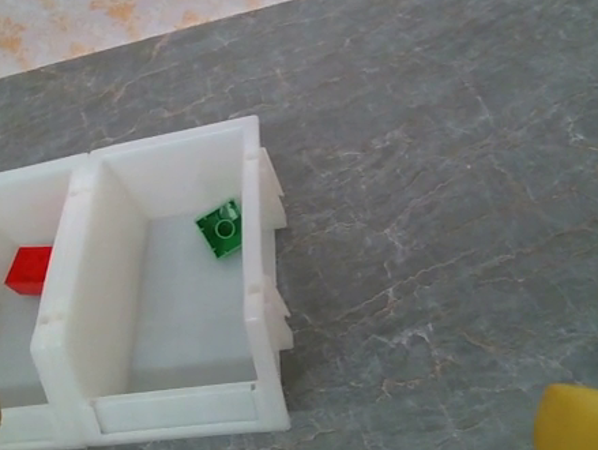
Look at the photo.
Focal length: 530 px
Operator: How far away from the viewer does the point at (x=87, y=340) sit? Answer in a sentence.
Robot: Seen from the camera, the point at (x=87, y=340) lies at a depth of 29.8 centimeters.
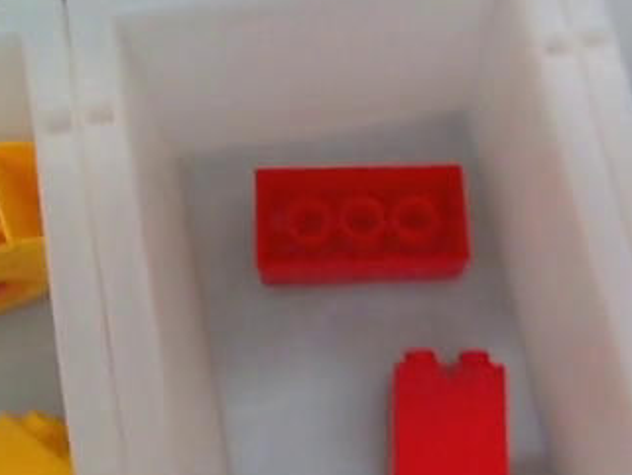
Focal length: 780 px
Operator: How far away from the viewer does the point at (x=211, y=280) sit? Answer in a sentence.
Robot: Seen from the camera, the point at (x=211, y=280) lies at a depth of 25.3 centimeters.
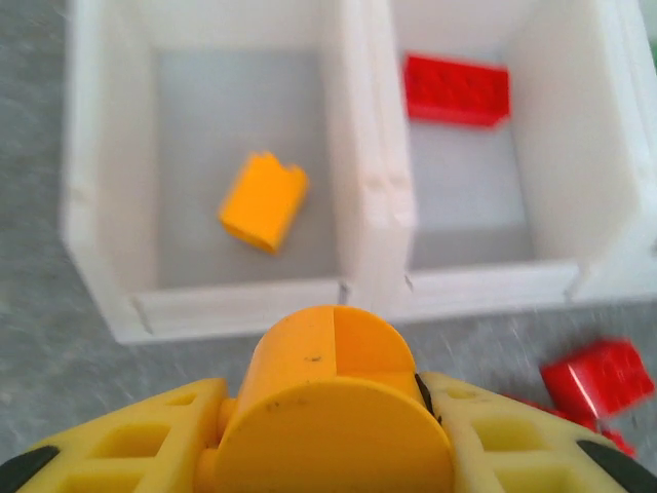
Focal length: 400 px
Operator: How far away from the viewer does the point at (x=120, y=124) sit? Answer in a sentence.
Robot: Seen from the camera, the point at (x=120, y=124) lies at a depth of 17.5 centimeters.
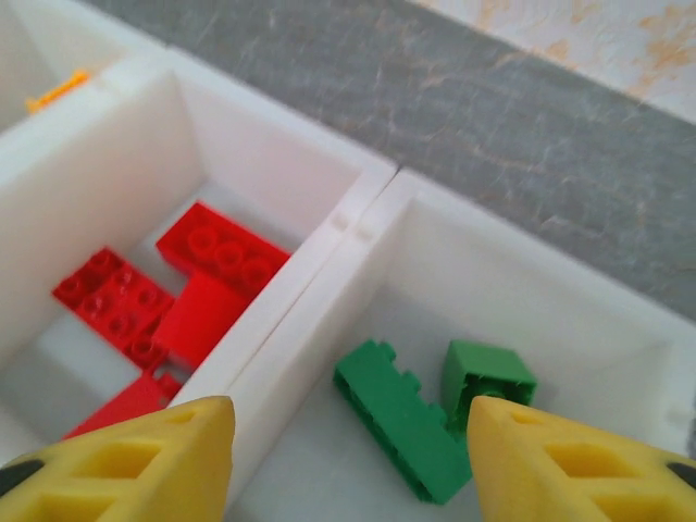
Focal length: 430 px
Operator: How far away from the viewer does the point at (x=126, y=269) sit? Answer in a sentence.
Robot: Seen from the camera, the point at (x=126, y=269) lies at a depth of 19.3 centimeters.
